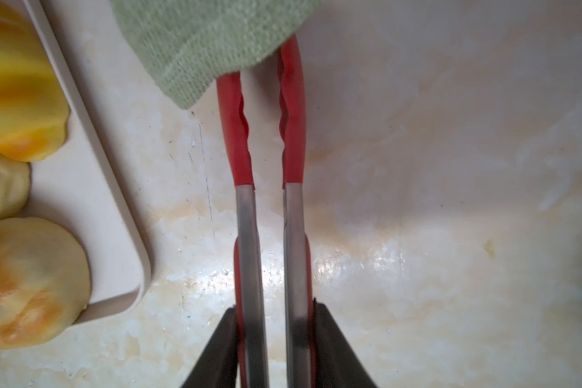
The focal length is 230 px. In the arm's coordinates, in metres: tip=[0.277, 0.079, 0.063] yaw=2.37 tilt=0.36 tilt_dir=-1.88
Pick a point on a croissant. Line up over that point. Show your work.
Croissant: pixel (15, 275)
Going straight down, the gripper lands at: (274, 324)
Gap right in the image ≈ -0.162 m
Gap up in the image ≈ -0.004 m
Image right, in the arm's axes = (cos(yaw), sin(yaw)) = (cos(2.37), sin(2.37)) = (-0.717, 0.697)
Image up, in the arm's axes = (-sin(yaw), cos(yaw)) = (-0.697, -0.717)
Move = gap right · image right + gap up · image up = -0.162 · (-0.717, 0.697) + (-0.004) · (-0.697, -0.717) = (0.119, -0.110) m
New position = tip + move = (0.277, 0.079) + (0.119, -0.110) = (0.396, -0.031) m
Length of the move = √(0.119² + (-0.110)²) = 0.162 m
Lined up before moving (within 0.02 m)? 0.162 ≥ 0.02, so no
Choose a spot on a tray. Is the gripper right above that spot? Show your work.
Tray: pixel (75, 196)
Going straight down, the gripper lands at: (274, 324)
Gap right in the image ≈ -0.155 m
Gap up in the image ≈ 0.036 m
Image right, in the arm's axes = (cos(yaw), sin(yaw)) = (cos(2.37), sin(2.37)) = (-0.717, 0.697)
Image up, in the arm's axes = (-sin(yaw), cos(yaw)) = (-0.697, -0.717)
Move = gap right · image right + gap up · image up = -0.155 · (-0.717, 0.697) + 0.036 · (-0.697, -0.717) = (0.086, -0.134) m
New position = tip + move = (0.277, 0.079) + (0.086, -0.134) = (0.363, -0.055) m
Length of the move = √(0.086² + (-0.134)²) = 0.159 m
Lined up (within 0.02 m)? 0.159 ≥ 0.02, so no
